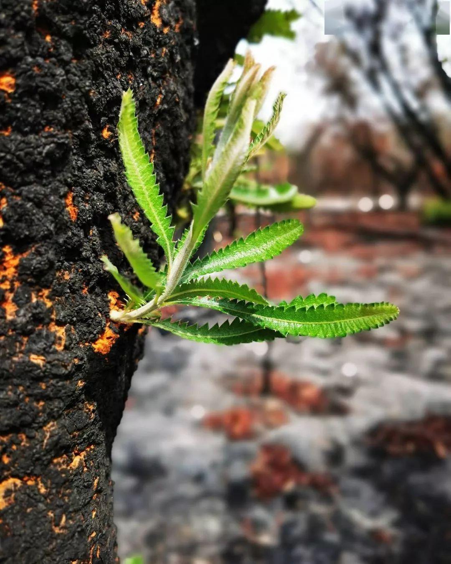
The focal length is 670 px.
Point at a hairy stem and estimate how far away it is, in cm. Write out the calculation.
Pixel: (168, 286)
Opposite edges: (129, 321), (194, 240)
Span in the image = sqrt((194 - 129)^2 + (321 - 240)^2) = 104 px
Real span: about 3.8 cm
Depth = focal length * real span / span in the image = 670 * 3.8 / 104 = 24.5 cm
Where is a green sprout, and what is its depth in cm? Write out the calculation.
Pixel: (234, 254)
Opposite edges: (128, 90), (264, 340)
Span in the image = sqrt((264 - 128)^2 + (340 - 90)^2) = 285 px
Real span: about 10.6 cm
Depth = focal length * real span / span in the image = 670 * 10.6 / 285 = 24.9 cm
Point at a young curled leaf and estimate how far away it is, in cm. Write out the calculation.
Pixel: (143, 175)
Opposite edges: (124, 92), (170, 266)
Span in the image = sqrt((170 - 124)^2 + (266 - 92)^2) = 180 px
Real span: about 6.5 cm
Depth = focal length * real span / span in the image = 670 * 6.5 / 180 = 24.2 cm
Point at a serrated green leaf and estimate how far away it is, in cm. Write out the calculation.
Pixel: (307, 316)
Opposite edges: (180, 303), (394, 318)
Span in the image = sqrt((394 - 180)^2 + (318 - 303)^2) = 215 px
Real span: about 8.1 cm
Depth = focal length * real span / span in the image = 670 * 8.1 / 215 = 25.2 cm
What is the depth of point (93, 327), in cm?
24.9
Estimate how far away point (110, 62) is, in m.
0.243
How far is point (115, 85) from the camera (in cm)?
24.7
